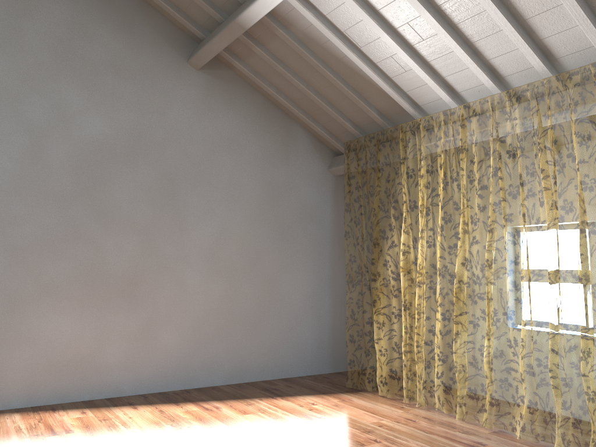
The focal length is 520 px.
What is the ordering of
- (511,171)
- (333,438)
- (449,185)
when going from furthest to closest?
1. (449,185)
2. (511,171)
3. (333,438)

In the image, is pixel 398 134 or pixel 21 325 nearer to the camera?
pixel 21 325

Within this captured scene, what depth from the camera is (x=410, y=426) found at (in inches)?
154

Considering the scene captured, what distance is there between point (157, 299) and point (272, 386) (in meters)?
1.45

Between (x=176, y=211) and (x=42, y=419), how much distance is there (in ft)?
6.92

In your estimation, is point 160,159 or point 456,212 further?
point 456,212

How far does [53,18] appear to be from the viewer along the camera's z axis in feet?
15.0

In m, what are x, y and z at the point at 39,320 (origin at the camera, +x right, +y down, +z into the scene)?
(-2.17, 0.82, 4.34)

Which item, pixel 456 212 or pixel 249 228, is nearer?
pixel 249 228

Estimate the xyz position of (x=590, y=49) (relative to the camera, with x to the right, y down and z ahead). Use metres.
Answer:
(1.99, -1.18, 3.51)

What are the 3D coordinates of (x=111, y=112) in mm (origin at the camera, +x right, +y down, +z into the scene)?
(-1731, -1029, 4789)

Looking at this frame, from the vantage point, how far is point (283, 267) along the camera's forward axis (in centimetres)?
570

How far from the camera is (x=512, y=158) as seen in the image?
1242 cm

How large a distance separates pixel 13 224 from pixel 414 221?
1207 cm

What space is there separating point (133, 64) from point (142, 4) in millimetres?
615

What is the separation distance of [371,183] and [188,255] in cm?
1187

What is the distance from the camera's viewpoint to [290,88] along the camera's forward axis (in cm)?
540

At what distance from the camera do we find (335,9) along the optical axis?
413cm

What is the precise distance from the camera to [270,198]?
223 inches

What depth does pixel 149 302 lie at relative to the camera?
4861 mm

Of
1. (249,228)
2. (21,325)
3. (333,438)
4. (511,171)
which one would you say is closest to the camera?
(333,438)

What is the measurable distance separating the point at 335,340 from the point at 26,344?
3224 mm

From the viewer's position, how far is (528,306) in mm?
11704
